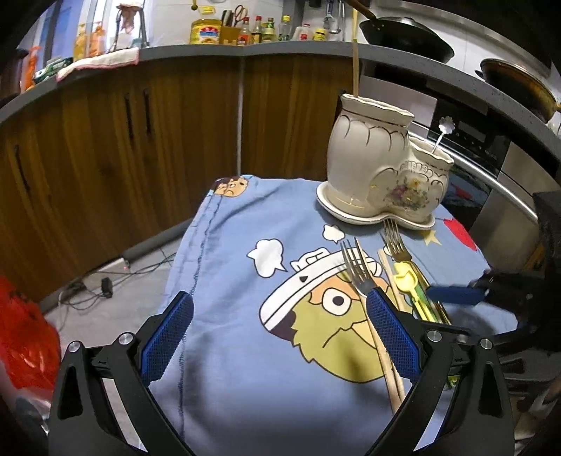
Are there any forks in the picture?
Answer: Yes, there are forks lying on the blue cloth.
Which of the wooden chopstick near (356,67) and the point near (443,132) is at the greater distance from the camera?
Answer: The point near (443,132)
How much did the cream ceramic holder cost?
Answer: I can't tell its price from the photo.
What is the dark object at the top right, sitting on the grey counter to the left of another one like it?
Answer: a black frying pan or wok
